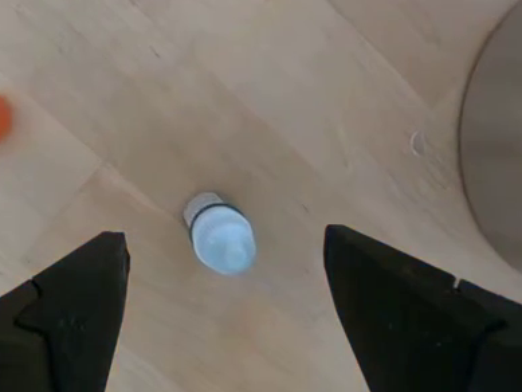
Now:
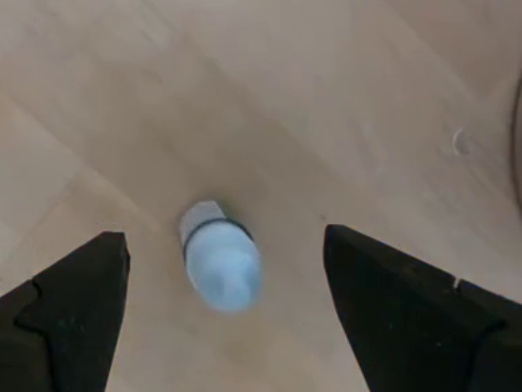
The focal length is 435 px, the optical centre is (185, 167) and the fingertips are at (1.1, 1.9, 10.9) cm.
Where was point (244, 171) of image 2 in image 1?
[239, 166]
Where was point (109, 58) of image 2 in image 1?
[126, 71]
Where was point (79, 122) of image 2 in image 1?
[99, 125]
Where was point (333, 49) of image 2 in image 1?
[311, 66]
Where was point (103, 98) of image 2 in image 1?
[120, 105]
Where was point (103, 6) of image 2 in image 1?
[121, 28]
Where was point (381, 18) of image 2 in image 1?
[351, 41]
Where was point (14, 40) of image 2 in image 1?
[46, 57]
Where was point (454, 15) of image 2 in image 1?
[409, 38]
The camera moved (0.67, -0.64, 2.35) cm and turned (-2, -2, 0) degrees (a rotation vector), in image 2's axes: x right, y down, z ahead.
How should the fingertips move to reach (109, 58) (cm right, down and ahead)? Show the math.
In image 1: (126, 71)
Lens distortion: small
With the camera's turn undone = (126, 71) rotated by (2, 2, 0) degrees = (141, 55)
Disparity in x = 141 − 109 = 32 px
Pixels from centre = 141 − 185 = -44 px
Depth = (focal length × move right − pixels from centre × move ahead) / disparity = (435 × 0.67 − (-44) × 2.35) / 32 = (291.45 − (-103.4)) / 32 = 394.85 / 32 = 12.3 cm
Right of the camera = (x − centre x) × depth / focal length = (109 − 185) × 12.3 / 435 = -2.1 cm
Down from the camera = (y − centre y) × depth / focal length = (58 − 167) × 12.3 / 435 = -3.1 cm
Offset = (right, down, depth) − fingertips = (-2.1, -3.1, 12.3) − (1.1, 1.9, 10.9) = (-3.2, -5.0, 1.4) cm
Between the fingers? no
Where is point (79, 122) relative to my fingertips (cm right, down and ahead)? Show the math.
In image 1: (99, 125)
Lens distortion: small
With the camera's turn undone = (99, 125) rotated by (2, 2, 0) degrees = (114, 110)
Disparity in x = 114 − 79 = 35 px
Pixels from centre = 114 − 185 = -71 px
Depth = (focal length × move right − pixels from centre × move ahead) / disparity = (435 × 0.67 − (-71) × 2.35) / 35 = (291.45 − (-166.85)) / 35 = 458.3 / 35 = 13.1 cm
Right of the camera = (x − centre x) × depth / focal length = (79 − 185) × 13.1 / 435 = -3.2 cm
Down from the camera = (y − centre y) × depth / focal length = (122 − 167) × 13.1 / 435 = -1.4 cm
Offset = (right, down, depth) − fingertips = (-3.2, -1.4, 13.1) − (1.1, 1.9, 10.9) = (-4.3, -3.3, 2.2) cm
Between the fingers? no
